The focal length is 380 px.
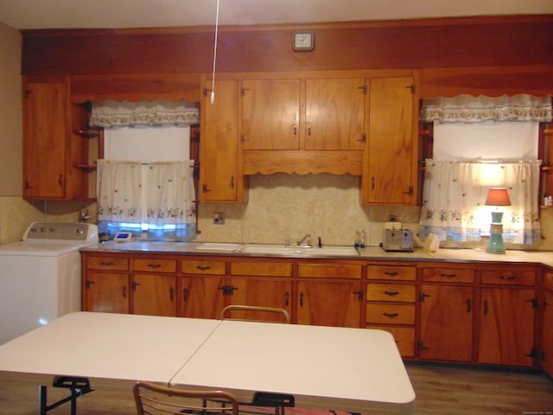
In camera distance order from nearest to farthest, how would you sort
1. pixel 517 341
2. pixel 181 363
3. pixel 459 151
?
pixel 181 363
pixel 517 341
pixel 459 151

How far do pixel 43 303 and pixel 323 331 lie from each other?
2.35 m

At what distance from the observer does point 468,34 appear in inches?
118

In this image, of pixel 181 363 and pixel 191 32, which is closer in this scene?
pixel 181 363

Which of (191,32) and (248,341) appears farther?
(191,32)

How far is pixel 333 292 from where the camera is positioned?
2906mm

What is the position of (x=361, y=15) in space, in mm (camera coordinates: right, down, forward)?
(664, -1499, 2955)

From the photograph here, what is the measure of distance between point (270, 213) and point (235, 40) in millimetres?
1514

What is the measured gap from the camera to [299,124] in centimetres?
312

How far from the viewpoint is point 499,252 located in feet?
9.85

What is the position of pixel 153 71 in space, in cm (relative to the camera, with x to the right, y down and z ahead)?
(-106, -117, 326)

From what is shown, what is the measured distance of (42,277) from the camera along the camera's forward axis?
2.89m

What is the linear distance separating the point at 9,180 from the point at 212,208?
1.75 metres

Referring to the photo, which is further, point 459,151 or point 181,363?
point 459,151

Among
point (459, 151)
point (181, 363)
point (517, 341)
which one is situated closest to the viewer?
point (181, 363)

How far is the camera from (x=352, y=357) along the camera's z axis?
4.53ft

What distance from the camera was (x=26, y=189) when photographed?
3.38 m

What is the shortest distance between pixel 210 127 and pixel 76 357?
7.27ft

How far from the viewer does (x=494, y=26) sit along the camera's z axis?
9.78 ft

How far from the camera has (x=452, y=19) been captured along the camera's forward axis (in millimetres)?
2984

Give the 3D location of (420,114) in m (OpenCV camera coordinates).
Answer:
(1.23, -0.79, 3.23)

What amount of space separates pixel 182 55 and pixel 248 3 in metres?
0.77

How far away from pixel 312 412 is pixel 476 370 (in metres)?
1.61
